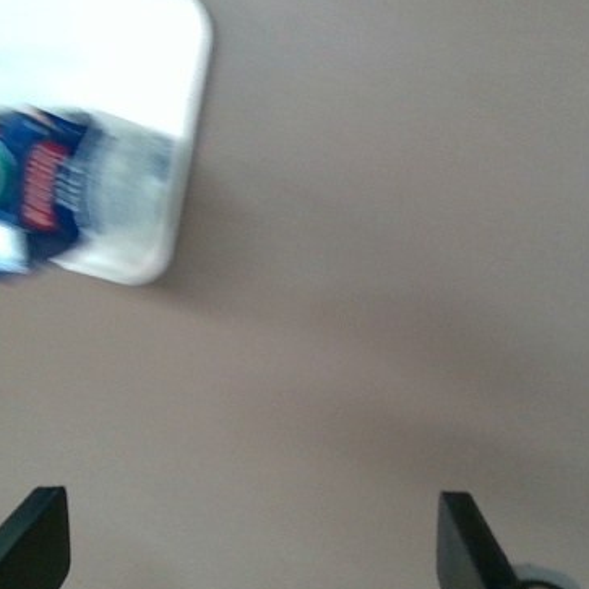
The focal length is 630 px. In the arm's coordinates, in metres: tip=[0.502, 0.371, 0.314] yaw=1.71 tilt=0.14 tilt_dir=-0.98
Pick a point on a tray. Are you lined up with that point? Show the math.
Tray: at (13, 25)
Going straight down, the gripper lands at: (336, 282)
Gap right in the image: about -0.238 m
Gap up in the image: about 0.192 m
Image right, in the arm's axes = (cos(yaw), sin(yaw)) = (cos(1.71), sin(1.71)) = (-0.139, 0.990)
Image up, in the arm's axes = (-sin(yaw), cos(yaw)) = (-0.990, -0.139)
Move = gap right * image right + gap up * image up = -0.238 * (-0.139, 0.990) + 0.192 * (-0.990, -0.139) = (-0.157, -0.262) m
New position = tip + move = (0.502, 0.371) + (-0.157, -0.262) = (0.345, 0.109) m
Distance to move = sqrt((-0.157)^2 + (-0.262)^2) = 0.305 m
Lined up (within 0.02 m)? 0.305 >= 0.02, so no
